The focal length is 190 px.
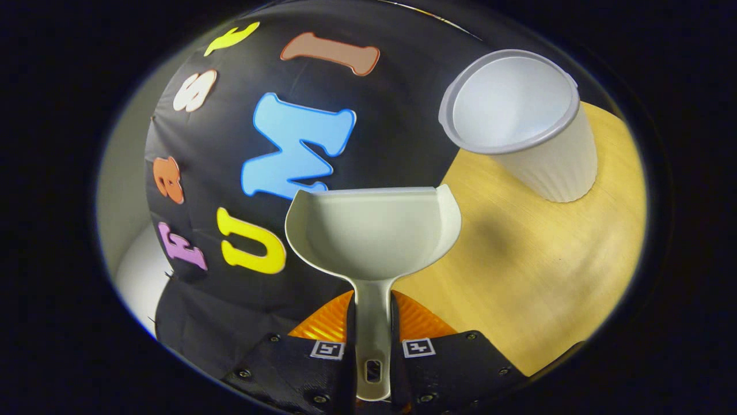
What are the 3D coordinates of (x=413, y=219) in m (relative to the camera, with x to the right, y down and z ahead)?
(0.043, 0.009, 0.177)

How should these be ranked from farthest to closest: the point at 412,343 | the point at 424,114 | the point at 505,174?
the point at 424,114 → the point at 505,174 → the point at 412,343

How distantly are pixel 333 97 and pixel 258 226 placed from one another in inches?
20.61

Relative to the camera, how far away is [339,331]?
82 millimetres

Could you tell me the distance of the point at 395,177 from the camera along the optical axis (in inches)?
22.57

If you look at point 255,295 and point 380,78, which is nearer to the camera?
point 380,78

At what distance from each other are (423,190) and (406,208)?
3.0 cm

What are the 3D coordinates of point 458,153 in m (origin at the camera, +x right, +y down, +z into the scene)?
(0.310, -0.234, 0.563)

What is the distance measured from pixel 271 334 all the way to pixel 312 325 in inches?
1.10

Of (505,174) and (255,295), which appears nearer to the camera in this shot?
(505,174)

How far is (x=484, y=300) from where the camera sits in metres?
0.300

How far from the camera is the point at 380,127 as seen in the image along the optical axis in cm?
49.1

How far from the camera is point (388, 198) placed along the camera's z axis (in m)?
0.188

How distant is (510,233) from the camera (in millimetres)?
304

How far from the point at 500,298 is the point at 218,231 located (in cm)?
88.2

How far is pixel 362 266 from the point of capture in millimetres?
162

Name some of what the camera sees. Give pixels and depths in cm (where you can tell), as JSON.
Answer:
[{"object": "dustpan", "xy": [373, 234], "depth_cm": 17.5}, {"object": "bin", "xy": [518, 121]}]

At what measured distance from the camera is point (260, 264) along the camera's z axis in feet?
1.973
